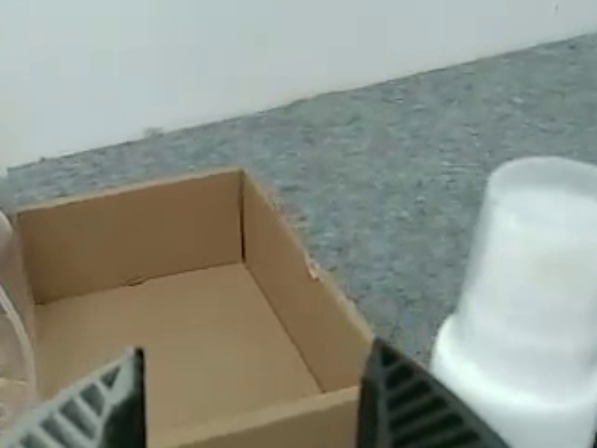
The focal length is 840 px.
The spot at <279, 106> to the spot at <395, 93>, how far in centimeters? Roughly is fine. Tell me briefly.
They're about 10 centimeters apart.

Which is more close to camera, the spot at <469, 435> or the spot at <413, 251>? Tell me briefly.
The spot at <469, 435> is in front.

How far off is the spot at <547, 6> from the spot at <88, 47> in centimeters? Roughly is fine. Tell me briefly.
roughly 40 centimeters

how far apart the spot at <469, 435> and the spot at <413, 251>
(in centimeters) Roughly is fine. Tell me briefly.
That's roughly 43 centimeters.

